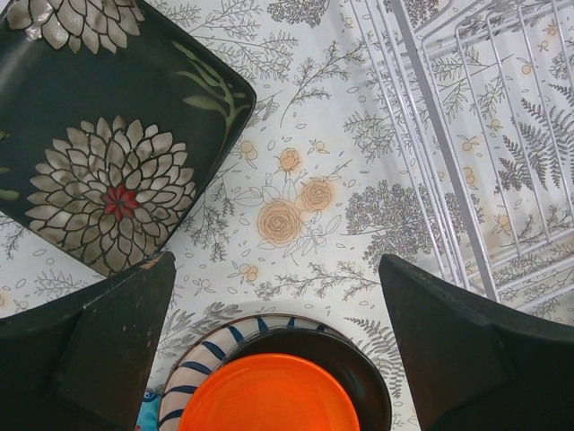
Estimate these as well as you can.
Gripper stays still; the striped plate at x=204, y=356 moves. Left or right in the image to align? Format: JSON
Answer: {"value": "right"}
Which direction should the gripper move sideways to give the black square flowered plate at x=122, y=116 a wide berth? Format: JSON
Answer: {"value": "right"}
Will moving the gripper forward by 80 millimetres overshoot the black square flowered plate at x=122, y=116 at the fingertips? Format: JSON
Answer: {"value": false}
